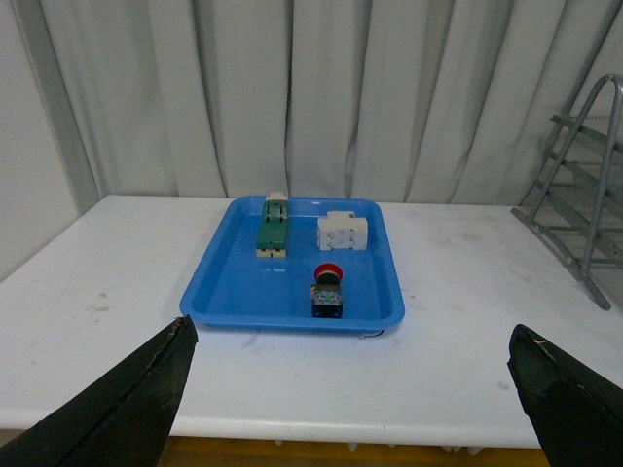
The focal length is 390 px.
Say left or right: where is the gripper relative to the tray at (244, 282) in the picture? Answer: right
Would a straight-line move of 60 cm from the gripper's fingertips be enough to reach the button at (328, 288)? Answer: yes
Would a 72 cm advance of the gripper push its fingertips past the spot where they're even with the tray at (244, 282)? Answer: yes
